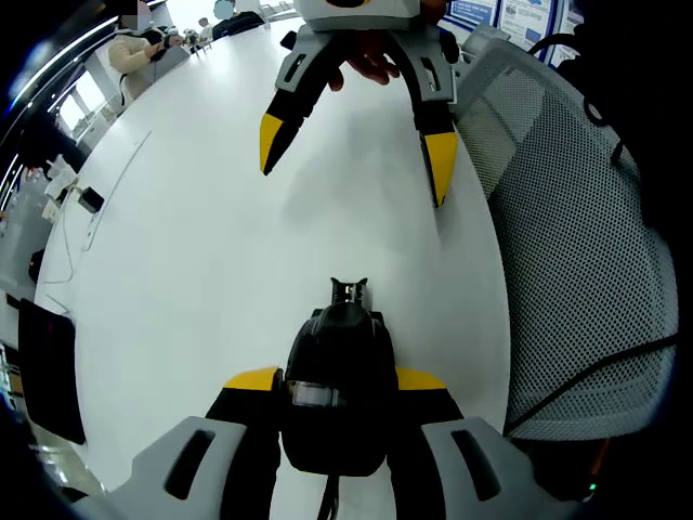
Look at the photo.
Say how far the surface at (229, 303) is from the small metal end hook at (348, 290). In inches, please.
around 3.9 in
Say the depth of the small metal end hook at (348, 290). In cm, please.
around 16.2 cm
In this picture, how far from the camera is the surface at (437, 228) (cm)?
around 18.8 cm
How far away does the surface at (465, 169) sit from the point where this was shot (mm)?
around 212 mm
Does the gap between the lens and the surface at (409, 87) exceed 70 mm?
yes
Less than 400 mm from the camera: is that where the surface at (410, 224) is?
yes
